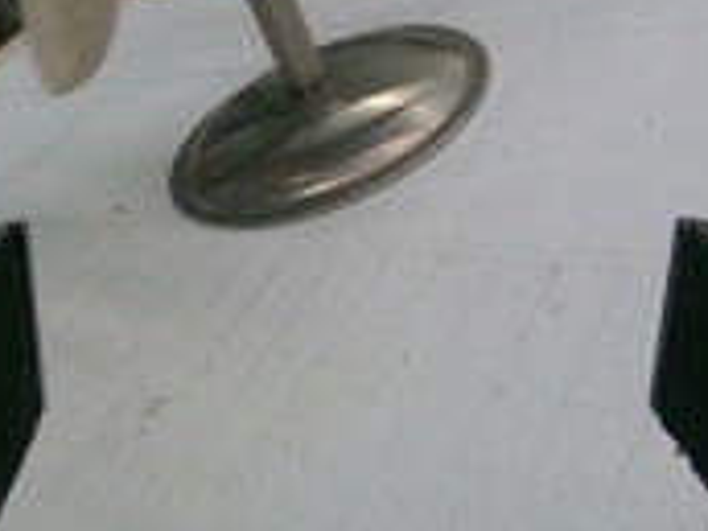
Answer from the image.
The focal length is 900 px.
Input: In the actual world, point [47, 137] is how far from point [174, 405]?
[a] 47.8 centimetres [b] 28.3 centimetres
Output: b
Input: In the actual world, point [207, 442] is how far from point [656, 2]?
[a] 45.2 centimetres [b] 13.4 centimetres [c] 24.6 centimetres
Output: c
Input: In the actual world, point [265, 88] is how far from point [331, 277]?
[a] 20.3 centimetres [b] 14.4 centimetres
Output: b
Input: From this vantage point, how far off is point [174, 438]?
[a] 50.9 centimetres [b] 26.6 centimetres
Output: b
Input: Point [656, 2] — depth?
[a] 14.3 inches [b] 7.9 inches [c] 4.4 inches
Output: a
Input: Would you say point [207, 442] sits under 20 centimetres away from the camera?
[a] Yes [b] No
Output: b
